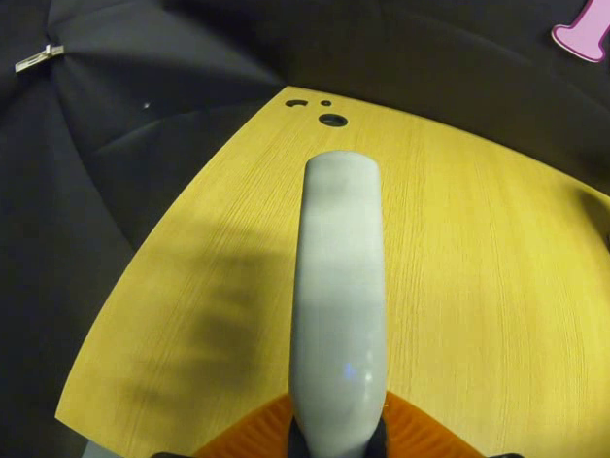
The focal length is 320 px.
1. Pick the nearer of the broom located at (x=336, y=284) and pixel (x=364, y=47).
The broom located at (x=336, y=284).
